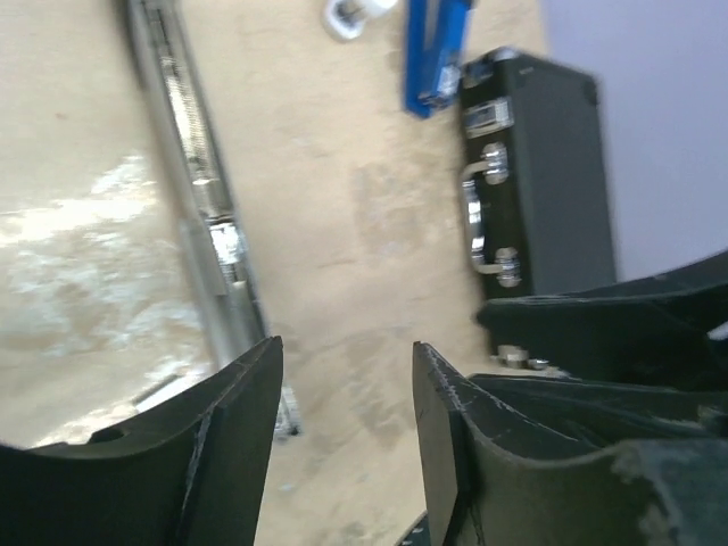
extra camera distance the spot at pixel (x=314, y=49) compared to the spot at pixel (x=92, y=121)	95 millimeters
spatial distance the spot at pixel (x=314, y=49) to the spot at pixel (x=178, y=352)	231 millimeters
the spot at pixel (x=92, y=121) distance from the spot at pixel (x=81, y=234)	60 millimeters
shallower of the spot at pixel (x=81, y=234) and the spot at pixel (x=276, y=377)	the spot at pixel (x=276, y=377)
which nearer the spot at pixel (x=592, y=387) or the spot at pixel (x=167, y=101)	the spot at pixel (x=592, y=387)
